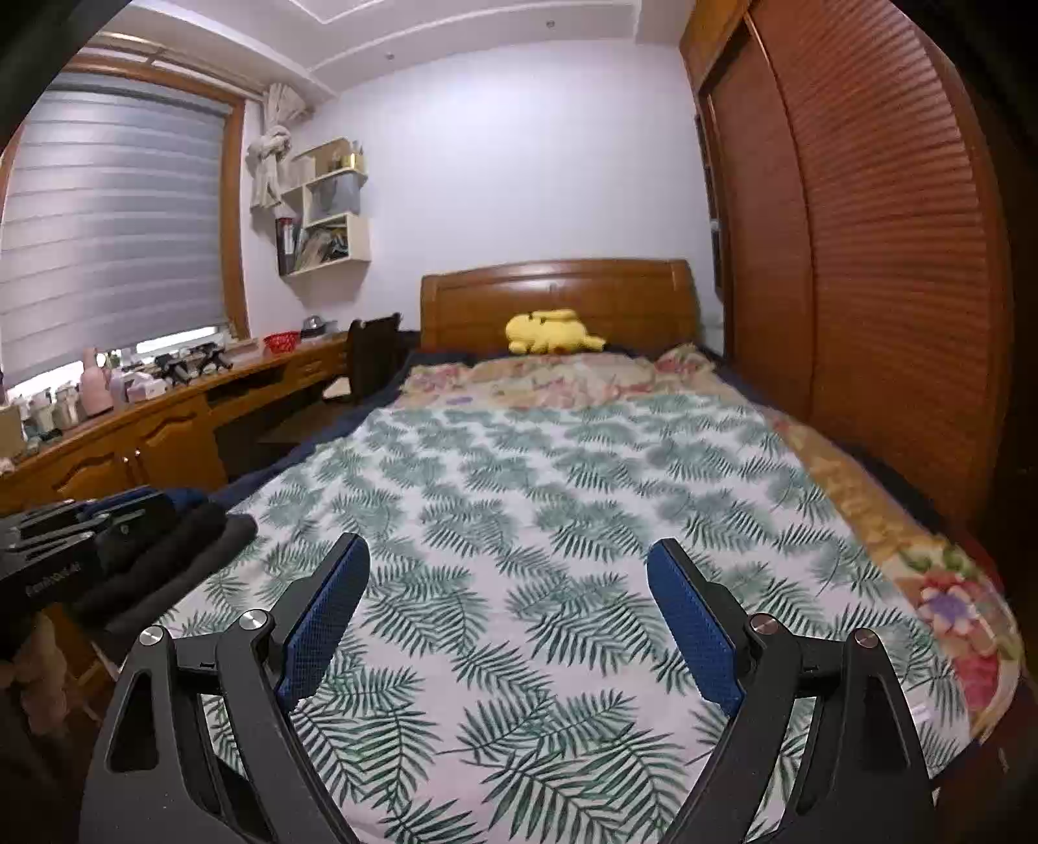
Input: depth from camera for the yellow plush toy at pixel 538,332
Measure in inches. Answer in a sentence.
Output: I'd say 70.3 in.
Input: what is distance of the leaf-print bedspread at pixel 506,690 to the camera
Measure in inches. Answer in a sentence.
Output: The camera is 13.0 in from the leaf-print bedspread at pixel 506,690.
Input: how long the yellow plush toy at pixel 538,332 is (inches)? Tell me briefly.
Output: 14.8 in end to end.
